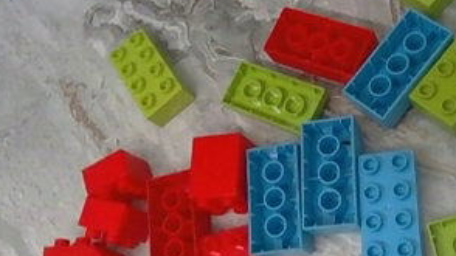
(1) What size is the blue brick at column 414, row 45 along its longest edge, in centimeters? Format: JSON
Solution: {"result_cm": 6.6}
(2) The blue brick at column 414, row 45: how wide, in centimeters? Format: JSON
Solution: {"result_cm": 3.1}
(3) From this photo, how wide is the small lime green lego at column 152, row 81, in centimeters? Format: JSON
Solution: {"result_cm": 3.2}
